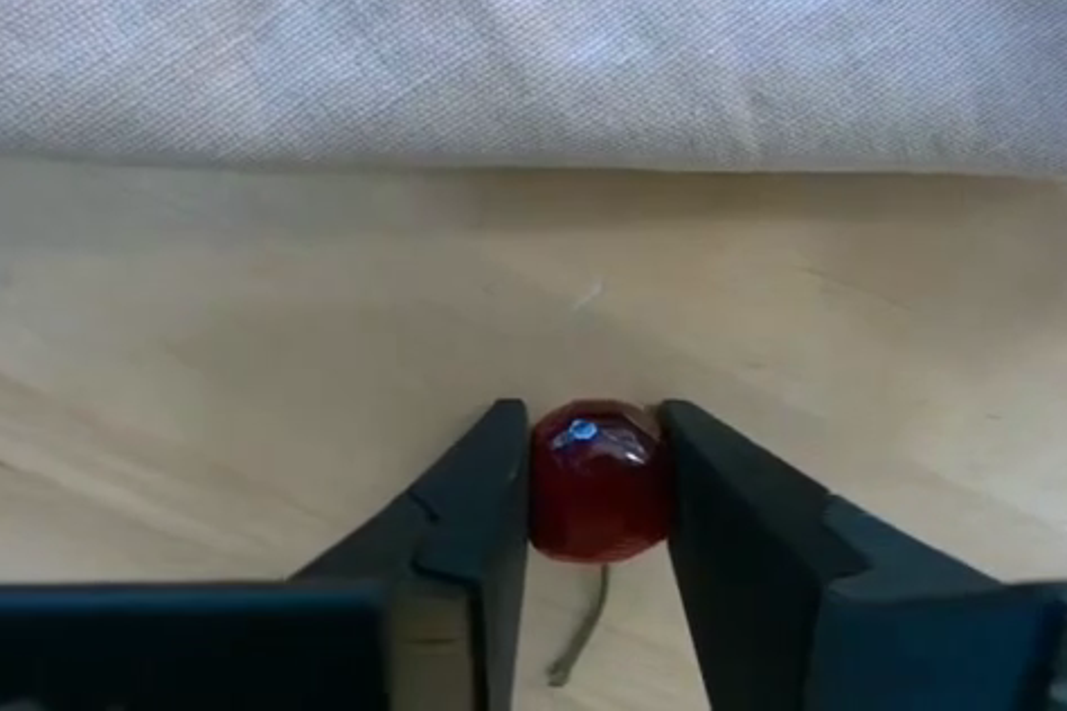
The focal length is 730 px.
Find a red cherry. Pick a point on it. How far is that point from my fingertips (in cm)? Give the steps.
Where the fingertips would meet: pixel (609, 440), depth ~ 11.0 cm
Red cherry: pixel (604, 475), depth ~ 9.3 cm
Forward = object depth - fingertip depth = 9.3 - 11.0 = -1.7 cm
Right of the fingertips ~ -0.2 cm
Down from the fingertips ~ 0.2 cm
Total distance = sqrt(forward**2 + right**2 + down**2) = sqrt((-1.7)**2 + (-0.2)**2 + 0.2**2) = 1.7 cm
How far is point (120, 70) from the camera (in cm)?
7.8
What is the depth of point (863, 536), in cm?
6.6
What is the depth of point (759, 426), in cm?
10.9
